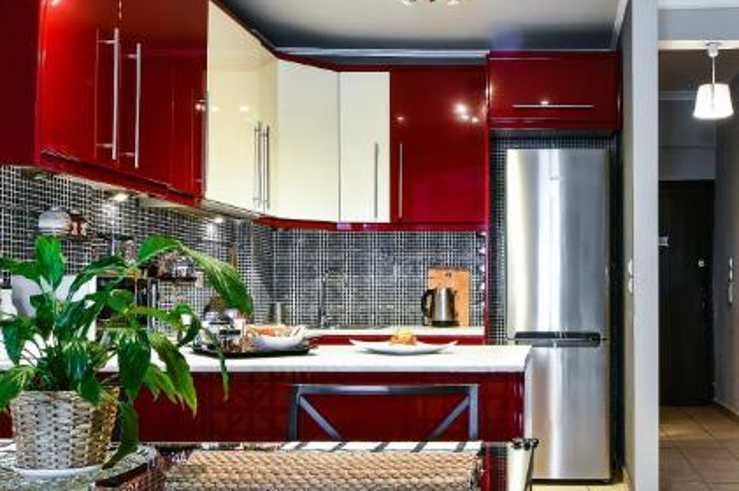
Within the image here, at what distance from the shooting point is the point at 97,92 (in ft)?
10.2

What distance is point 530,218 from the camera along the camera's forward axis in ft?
15.9

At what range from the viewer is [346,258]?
551cm

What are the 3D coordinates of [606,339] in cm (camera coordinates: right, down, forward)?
(133, 52, 467)

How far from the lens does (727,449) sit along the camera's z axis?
5.41 meters

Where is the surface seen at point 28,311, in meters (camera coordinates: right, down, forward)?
(-1.08, 0.23, 3.10)

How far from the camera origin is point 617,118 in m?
4.89

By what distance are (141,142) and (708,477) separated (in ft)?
11.2

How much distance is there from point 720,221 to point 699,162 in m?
0.68

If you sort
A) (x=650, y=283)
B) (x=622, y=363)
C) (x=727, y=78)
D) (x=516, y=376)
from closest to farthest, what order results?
(x=516, y=376) → (x=650, y=283) → (x=622, y=363) → (x=727, y=78)

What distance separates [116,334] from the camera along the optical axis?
147 cm

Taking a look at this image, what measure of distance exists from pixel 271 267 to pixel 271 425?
2.67 metres

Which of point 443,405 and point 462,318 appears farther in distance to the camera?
point 462,318

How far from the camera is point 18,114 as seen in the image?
280 cm

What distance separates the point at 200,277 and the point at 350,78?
1.55 m

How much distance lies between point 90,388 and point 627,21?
3.72 metres

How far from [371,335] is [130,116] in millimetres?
2074

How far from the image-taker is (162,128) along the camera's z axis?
3585mm

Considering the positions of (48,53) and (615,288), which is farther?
(615,288)

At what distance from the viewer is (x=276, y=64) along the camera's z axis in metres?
5.04

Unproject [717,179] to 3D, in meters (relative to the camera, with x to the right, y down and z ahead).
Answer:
(3.21, -0.62, 7.61)

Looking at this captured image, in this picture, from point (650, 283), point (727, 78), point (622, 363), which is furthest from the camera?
point (727, 78)

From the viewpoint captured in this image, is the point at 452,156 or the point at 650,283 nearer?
the point at 650,283
